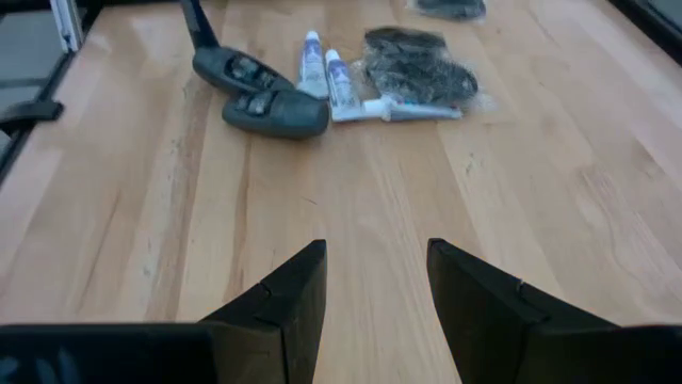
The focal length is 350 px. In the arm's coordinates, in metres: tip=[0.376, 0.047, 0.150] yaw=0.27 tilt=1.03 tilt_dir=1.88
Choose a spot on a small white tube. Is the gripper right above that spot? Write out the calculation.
Small white tube: at (315, 73)
Spot straight below the gripper: (374, 364)
Offset right in the picture ≈ -0.047 m
Offset up in the picture ≈ 0.286 m
Picture right, in the arm's axes = (cos(yaw), sin(yaw)) = (cos(0.27), sin(0.27)) = (0.964, 0.267)
Picture up, in the arm's axes = (-sin(yaw), cos(yaw)) = (-0.267, 0.964)
Move = offset right × picture right + offset up × picture up = -0.047 × (0.964, 0.267) + 0.286 × (-0.267, 0.964) = (-0.122, 0.263) m
Goal = tip + move = (0.376, 0.047) + (-0.122, 0.263) = (0.254, 0.310) m
Length of the move = √((-0.122)² + 0.263²) = 0.290 m
Lined up (within 0.02 m)? 0.290 ≥ 0.02, so no
